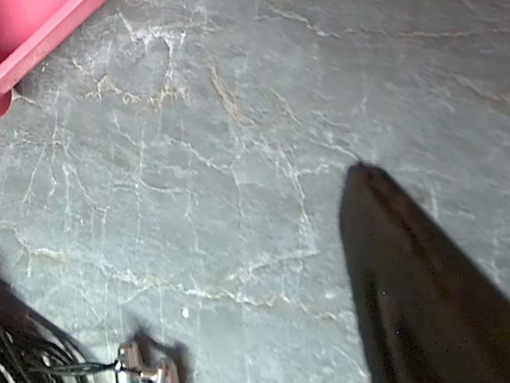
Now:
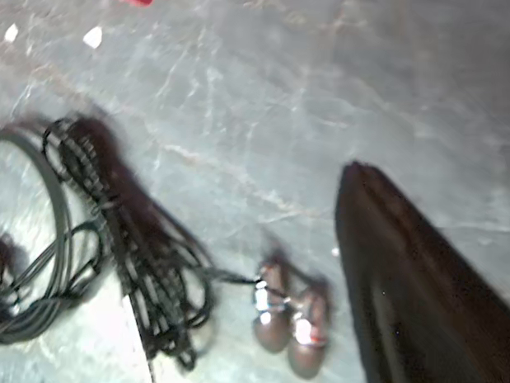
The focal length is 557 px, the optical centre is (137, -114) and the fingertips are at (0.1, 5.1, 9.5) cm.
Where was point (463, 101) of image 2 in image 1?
[267, 142]
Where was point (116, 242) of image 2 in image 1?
out of view
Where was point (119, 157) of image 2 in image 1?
out of view
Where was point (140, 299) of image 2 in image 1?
out of view
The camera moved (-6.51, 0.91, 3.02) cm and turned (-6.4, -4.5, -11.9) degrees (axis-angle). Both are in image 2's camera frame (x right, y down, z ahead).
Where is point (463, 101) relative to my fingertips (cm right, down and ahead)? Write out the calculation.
In image 1: (267, 142)
Lens distortion: small
Without the rotation = (267, 142) rotated by (6.4, 4.5, 11.9) degrees = (258, 99)
Shift in x = 258 - 463 = -205 px
Pixels from centre = 258 - 137 = 121 px
Depth = (focal length × move right - pixels from centre × move ahead) / shift = (557 × (-6.51) - 121 × 3.02) / (-205) = (-3626.07 - 365.42) / (-205) = -3991.49 / (-205) = 19.5 cm
Right of the camera ≈ 11.4 cm
Down from the camera ≈ 7.1 cm
From the fingertips = (right, down, depth) - fingertips = (11.4, 7.1, 19.5) - (0.1, 5.1, 9.5) = (11.3, 2.0, 10.0) cm
Between the fingers? no
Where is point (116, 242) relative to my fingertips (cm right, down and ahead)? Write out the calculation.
In image 1: out of view, so can't triangulate
Estimated depth ≈ 21.6 cm
Right of the camera ≈ -0.8 cm
Down from the camera ≈ 12.9 cm
From the fingertips = (right, down, depth) - fingertips = (-0.8, 12.9, 21.6) - (0.1, 5.1, 9.5) = (-0.9, 7.8, 12.1) cm
Between the fingers? no
